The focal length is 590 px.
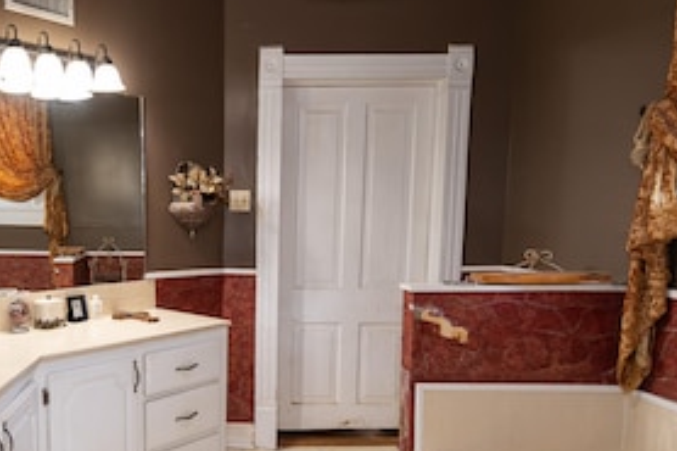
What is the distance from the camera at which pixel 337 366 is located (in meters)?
3.59

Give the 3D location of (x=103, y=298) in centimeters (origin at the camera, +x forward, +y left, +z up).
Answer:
(264, 115, -35)

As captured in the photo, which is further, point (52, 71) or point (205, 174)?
point (205, 174)

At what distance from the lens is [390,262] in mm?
3668

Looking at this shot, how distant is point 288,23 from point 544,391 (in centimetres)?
224

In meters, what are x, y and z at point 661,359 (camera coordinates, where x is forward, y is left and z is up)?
(2.51, -1.09, -0.51)

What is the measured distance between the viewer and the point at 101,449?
6.53 feet

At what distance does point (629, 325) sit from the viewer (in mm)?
2491

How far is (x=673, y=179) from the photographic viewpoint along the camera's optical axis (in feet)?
8.04

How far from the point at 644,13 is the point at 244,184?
5.97ft

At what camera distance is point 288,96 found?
3509mm

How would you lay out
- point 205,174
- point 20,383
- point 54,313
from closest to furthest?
1. point 20,383
2. point 54,313
3. point 205,174

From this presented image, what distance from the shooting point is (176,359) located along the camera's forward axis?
2.34 m

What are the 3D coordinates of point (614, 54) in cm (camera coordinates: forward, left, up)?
(289, -102, 66)

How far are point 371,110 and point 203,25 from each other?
1.07 m

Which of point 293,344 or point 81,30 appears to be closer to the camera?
point 81,30

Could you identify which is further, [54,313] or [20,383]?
[54,313]

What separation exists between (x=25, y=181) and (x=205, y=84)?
1249 mm

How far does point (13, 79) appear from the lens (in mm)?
2245

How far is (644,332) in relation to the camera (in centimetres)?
249

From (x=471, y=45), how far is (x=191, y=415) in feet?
8.19

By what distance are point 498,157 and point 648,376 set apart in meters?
1.48

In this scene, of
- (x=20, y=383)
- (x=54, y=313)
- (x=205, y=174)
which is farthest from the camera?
(x=205, y=174)
